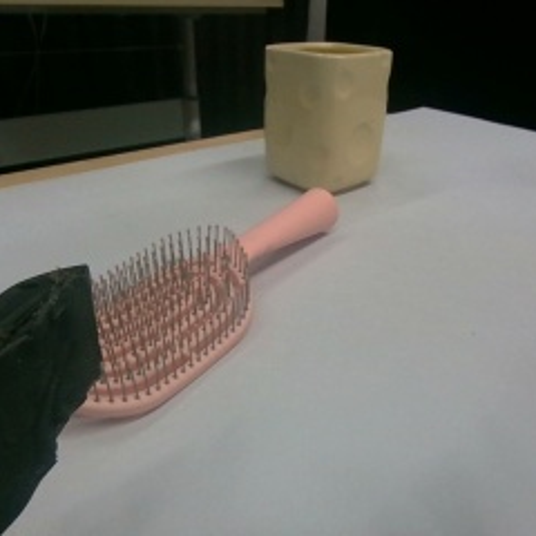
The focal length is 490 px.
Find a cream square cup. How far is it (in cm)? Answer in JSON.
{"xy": [324, 77], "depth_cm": 35.4}
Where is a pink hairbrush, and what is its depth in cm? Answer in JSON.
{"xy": [173, 295], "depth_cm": 24.2}
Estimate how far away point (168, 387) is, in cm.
20.2
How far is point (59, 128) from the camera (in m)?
1.66
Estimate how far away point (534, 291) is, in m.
0.29
